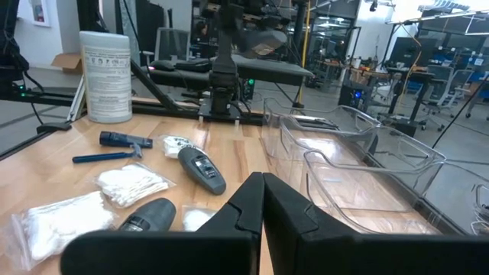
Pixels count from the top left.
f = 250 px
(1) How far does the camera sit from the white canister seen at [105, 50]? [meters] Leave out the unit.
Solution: 0.560
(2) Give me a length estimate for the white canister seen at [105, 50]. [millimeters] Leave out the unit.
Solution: 209
